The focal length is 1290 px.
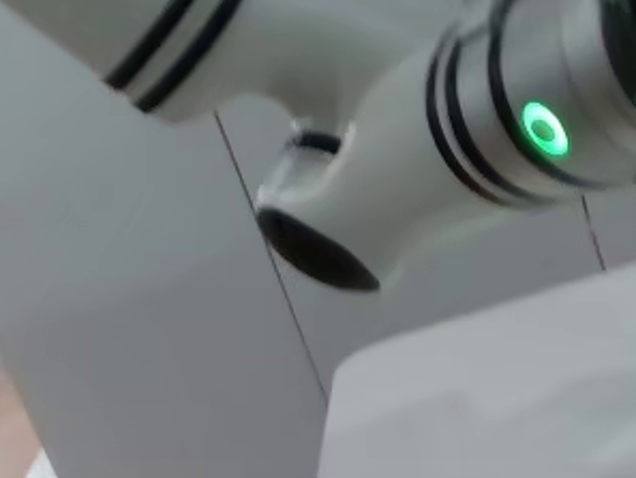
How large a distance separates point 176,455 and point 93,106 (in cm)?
43.4

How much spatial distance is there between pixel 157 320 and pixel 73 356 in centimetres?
11.4

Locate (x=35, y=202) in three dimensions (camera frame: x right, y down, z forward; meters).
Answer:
(-0.318, -0.040, 1.518)

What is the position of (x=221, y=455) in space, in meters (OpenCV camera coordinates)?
(-0.117, 0.264, 1.587)

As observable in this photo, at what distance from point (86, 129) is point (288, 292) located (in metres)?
0.286

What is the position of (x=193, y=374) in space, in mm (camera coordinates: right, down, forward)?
(-147, 161, 1558)

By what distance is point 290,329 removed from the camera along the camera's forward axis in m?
1.521

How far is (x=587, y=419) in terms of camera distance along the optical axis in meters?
0.517

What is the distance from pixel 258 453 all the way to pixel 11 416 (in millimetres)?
1772

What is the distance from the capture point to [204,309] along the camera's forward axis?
1.530m

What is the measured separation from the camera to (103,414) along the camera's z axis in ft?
5.221

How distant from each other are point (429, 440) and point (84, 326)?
106.0cm

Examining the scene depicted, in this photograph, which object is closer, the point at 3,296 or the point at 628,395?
the point at 628,395

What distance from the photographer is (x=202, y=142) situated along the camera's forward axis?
57.91 inches

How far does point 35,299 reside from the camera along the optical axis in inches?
61.27

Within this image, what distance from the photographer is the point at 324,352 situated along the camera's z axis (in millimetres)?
1526

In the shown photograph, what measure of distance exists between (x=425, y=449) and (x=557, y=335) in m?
0.106

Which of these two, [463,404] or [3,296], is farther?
[3,296]

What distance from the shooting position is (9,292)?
1559mm

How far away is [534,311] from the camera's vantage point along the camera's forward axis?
0.649 meters
